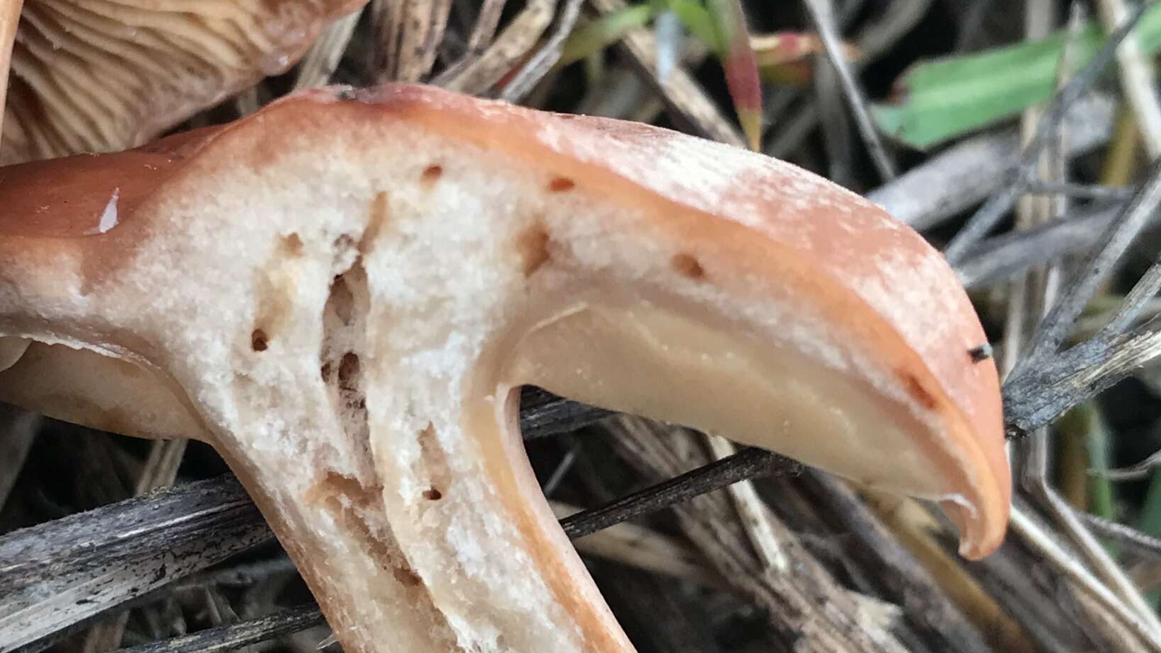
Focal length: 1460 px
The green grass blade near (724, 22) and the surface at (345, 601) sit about 4.9 cm from each other.
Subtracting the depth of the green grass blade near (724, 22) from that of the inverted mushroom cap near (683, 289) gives -3.4 cm.
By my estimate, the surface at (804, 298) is 6.2 cm from the camera.
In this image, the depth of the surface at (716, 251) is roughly 6.2 cm.
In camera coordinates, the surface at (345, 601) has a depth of 7.3 cm.
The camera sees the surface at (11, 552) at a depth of 7.5 cm.
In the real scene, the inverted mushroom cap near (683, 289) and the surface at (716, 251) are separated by 0.2 cm, point to point.
